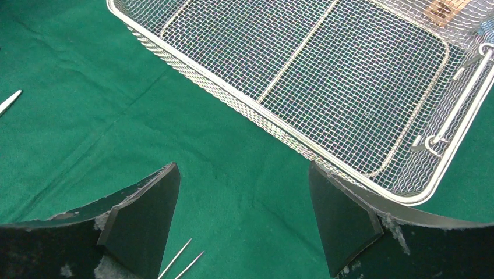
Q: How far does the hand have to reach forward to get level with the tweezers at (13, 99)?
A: Looks like 14.2 cm.
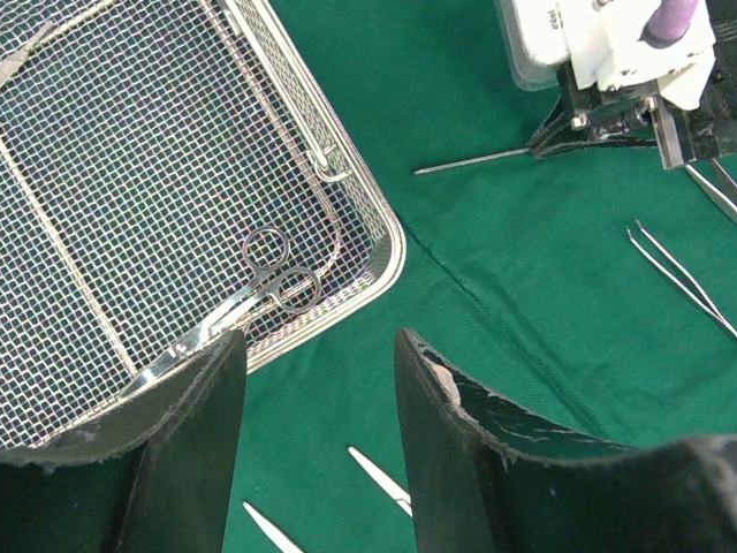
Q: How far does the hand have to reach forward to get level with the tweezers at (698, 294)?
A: Looks like 10.5 cm.
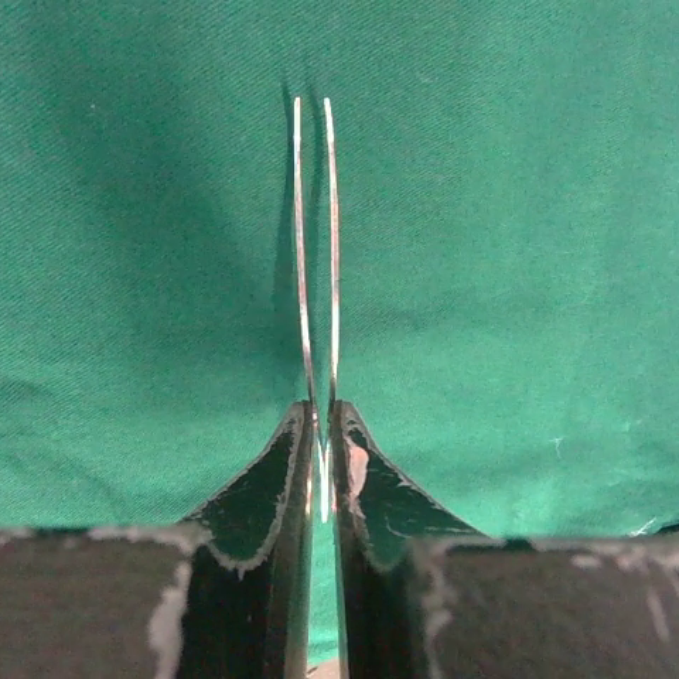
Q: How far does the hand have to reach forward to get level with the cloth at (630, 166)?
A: Looks like 5.6 cm.
